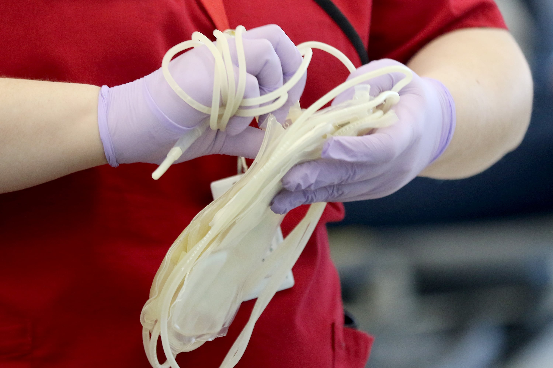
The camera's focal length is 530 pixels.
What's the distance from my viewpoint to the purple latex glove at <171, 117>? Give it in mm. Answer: Somewhere near 424 millimeters.
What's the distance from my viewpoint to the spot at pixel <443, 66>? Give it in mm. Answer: Somewhere near 595 millimeters.
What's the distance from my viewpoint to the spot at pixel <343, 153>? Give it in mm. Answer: Somewhere near 415 millimeters.
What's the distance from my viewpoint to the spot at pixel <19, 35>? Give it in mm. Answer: Somewhere near 442 millimeters.
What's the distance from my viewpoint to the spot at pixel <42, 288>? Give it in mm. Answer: Somewhere near 475 millimeters.
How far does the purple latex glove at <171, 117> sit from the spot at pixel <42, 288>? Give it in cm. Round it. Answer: Roughly 20 centimeters.
